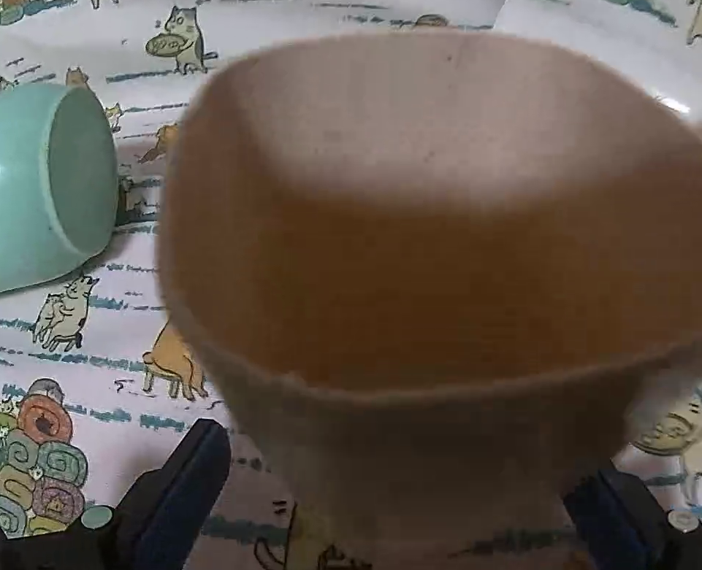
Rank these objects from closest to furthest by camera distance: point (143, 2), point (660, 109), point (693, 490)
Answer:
point (660, 109), point (693, 490), point (143, 2)

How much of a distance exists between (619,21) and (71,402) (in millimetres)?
345

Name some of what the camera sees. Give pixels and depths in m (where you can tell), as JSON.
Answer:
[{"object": "cat-print cloth", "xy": [22, 399], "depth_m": 0.132}, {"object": "beige cup", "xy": [447, 252]}, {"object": "mint cup", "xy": [0, 195]}]

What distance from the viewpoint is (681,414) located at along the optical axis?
0.121 metres

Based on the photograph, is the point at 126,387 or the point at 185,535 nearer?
the point at 185,535

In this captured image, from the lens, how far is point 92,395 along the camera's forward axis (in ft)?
0.445

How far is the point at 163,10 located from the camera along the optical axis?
0.734 ft

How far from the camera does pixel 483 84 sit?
0.077m

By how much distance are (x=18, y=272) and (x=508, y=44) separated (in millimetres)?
183

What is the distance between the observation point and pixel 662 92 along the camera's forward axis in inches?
6.23

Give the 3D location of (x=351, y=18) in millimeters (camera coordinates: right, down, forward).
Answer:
(-3, -160, 236)

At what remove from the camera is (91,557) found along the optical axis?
5.7cm

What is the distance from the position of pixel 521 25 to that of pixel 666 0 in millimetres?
133

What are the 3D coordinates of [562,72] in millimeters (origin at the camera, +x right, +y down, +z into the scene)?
(38, -40, 70)

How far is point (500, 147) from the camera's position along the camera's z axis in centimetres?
8.5

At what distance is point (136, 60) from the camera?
249 millimetres

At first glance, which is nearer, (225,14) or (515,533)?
(515,533)

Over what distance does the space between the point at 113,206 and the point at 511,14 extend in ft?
0.684
